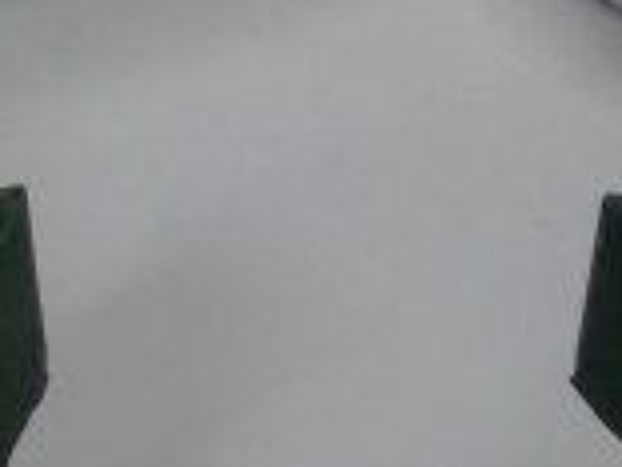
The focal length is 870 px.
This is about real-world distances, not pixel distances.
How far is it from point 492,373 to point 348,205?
54 mm

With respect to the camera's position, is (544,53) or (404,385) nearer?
(404,385)

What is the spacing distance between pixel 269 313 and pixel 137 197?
40 mm

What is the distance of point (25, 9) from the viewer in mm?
212

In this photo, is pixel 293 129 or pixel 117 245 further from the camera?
pixel 293 129

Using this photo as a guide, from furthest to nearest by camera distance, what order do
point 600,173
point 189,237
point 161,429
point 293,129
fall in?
point 600,173, point 293,129, point 189,237, point 161,429

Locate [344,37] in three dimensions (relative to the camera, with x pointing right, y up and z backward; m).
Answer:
(0.009, 0.056, -0.253)

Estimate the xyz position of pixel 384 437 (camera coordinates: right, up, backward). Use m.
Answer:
(0.016, -0.045, -0.189)

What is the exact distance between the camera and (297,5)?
25.1cm

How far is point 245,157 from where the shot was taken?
0.215 meters

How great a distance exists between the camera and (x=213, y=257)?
0.196 metres

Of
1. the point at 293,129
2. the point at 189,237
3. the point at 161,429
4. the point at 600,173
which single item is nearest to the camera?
the point at 161,429

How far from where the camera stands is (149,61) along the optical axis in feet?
0.719

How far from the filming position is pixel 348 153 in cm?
23.0

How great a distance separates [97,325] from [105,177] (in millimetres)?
37

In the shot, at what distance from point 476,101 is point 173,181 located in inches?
4.05

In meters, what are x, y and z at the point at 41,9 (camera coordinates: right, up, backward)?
(-0.067, 0.055, -0.214)

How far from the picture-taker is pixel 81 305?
177 millimetres

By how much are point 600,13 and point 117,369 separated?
0.223 m

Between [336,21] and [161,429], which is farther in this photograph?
[336,21]

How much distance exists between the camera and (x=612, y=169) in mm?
268

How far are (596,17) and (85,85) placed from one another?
0.188 m

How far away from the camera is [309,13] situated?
0.827ft
